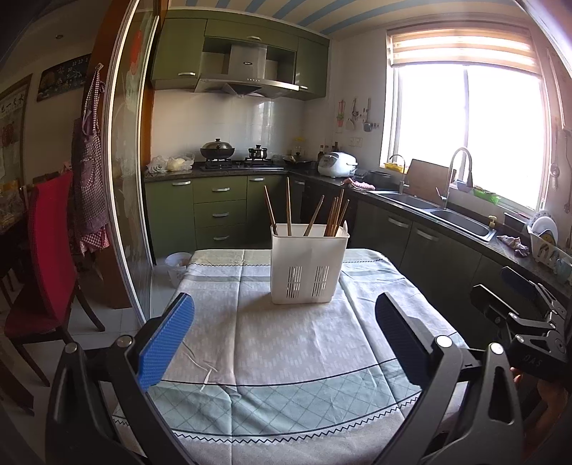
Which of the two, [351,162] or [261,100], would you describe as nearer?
[351,162]

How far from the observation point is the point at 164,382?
0.767ft

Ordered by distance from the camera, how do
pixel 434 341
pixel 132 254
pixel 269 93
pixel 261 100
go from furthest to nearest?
pixel 261 100 → pixel 269 93 → pixel 132 254 → pixel 434 341

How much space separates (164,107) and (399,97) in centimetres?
217.8

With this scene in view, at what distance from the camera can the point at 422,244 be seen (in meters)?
0.910

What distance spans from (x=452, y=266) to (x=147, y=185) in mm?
1992

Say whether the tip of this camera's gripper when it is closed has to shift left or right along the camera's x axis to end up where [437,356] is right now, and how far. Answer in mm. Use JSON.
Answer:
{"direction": "right", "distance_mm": 58}

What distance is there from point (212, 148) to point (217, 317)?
66.04 inches

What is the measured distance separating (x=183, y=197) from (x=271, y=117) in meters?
1.342

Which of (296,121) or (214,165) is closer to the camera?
(214,165)

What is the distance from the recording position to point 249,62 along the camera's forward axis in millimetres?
1577

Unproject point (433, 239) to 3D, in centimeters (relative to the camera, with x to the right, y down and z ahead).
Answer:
(69.1, 2.1, 85.0)

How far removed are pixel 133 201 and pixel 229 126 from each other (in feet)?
4.369

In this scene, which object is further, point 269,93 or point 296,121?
point 296,121

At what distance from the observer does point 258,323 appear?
38.4 centimetres

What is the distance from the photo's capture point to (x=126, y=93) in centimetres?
73.6

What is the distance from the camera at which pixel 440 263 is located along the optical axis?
821 mm

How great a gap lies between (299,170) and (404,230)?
1204 millimetres

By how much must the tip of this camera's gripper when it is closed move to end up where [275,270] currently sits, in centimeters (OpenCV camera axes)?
(-1.5, 3.3, 27.4)

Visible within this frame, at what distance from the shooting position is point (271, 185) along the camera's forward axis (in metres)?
1.932

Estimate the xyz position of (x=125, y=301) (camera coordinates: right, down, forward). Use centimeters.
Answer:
(-108.2, 45.8, 116.2)

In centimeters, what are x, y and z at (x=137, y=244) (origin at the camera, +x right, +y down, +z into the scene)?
(-90.6, 6.4, 113.8)

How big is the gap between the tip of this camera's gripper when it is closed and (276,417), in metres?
0.223

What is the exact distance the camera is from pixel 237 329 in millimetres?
365

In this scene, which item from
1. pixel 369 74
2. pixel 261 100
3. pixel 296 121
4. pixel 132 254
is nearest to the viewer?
pixel 132 254

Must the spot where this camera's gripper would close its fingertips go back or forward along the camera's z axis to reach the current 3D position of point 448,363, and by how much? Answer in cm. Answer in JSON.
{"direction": "back", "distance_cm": 8.0}

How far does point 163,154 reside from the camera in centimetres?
183.6
